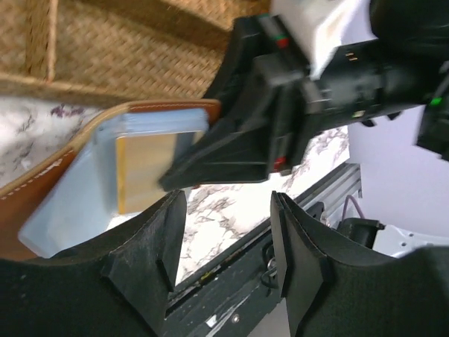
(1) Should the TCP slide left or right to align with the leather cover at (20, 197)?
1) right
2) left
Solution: 2
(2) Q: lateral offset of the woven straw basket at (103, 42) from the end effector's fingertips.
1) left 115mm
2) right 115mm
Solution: 1
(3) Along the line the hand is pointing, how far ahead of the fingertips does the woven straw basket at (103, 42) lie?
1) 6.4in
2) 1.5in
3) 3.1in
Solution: 1
